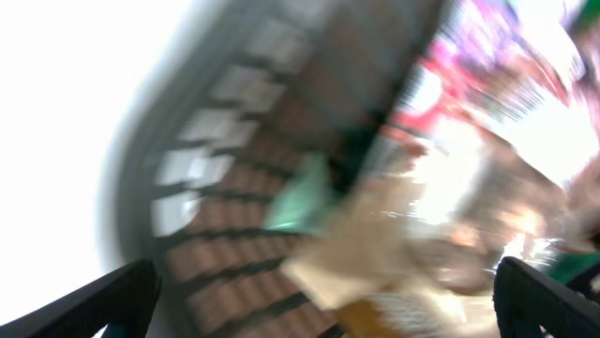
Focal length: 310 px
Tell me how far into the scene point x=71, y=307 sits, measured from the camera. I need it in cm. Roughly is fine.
6cm

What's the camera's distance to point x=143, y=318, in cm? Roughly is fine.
9cm

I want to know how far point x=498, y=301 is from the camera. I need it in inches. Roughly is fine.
3in

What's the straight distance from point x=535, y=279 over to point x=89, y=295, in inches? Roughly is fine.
4in

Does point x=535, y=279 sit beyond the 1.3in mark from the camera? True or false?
true

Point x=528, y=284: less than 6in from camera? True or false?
true

